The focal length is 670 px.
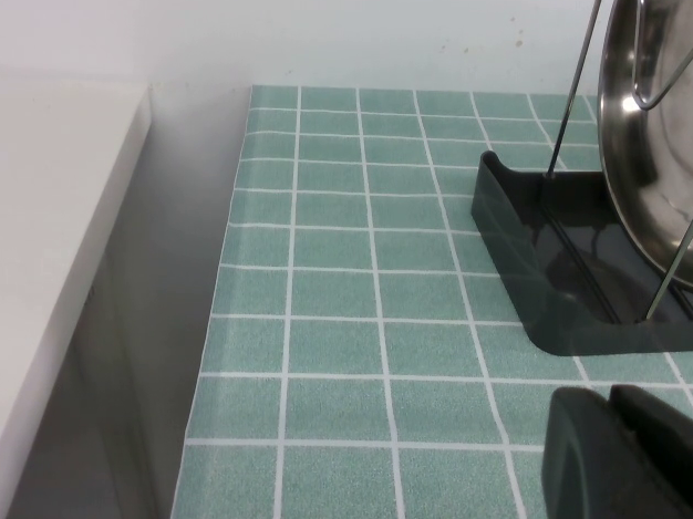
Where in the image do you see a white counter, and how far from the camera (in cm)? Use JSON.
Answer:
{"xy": [45, 237], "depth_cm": 41.5}

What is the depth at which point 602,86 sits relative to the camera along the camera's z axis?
447 mm

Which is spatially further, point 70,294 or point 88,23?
point 88,23

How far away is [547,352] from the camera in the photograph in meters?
0.361

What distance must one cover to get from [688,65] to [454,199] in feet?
0.532

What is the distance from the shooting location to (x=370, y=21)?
1.873 feet

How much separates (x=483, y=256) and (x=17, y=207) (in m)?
0.302

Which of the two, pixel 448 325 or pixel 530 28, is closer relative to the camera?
pixel 448 325

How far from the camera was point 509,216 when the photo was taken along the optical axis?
1.303 feet

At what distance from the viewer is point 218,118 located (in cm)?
61.1

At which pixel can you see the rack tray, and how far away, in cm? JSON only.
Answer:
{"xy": [523, 269], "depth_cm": 37.7}

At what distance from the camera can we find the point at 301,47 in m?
0.579

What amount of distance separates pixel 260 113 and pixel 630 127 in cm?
28.3

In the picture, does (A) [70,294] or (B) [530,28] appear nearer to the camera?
(A) [70,294]

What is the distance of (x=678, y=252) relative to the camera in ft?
1.165

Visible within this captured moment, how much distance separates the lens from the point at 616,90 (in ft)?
1.450

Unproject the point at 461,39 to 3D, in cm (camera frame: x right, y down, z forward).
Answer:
(9.9, -19.1, 58.5)

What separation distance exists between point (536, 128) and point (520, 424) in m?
0.320

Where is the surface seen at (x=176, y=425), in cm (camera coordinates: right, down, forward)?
(-21.9, 21.4, 86.1)
